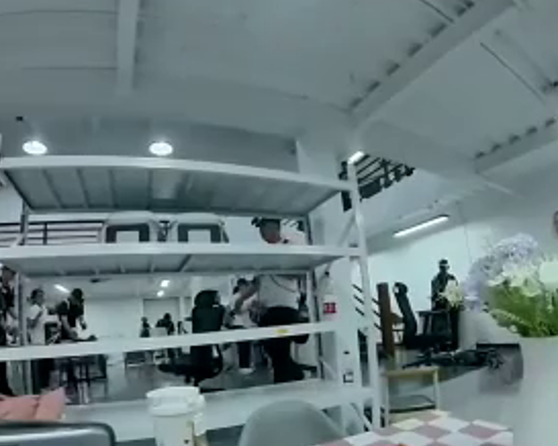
the point at (203, 115) depth value (meters): 2.4
the point at (434, 82) vs the point at (60, 160) nearer camera: point at (60, 160)
the point at (505, 357) depth (meters): 3.2
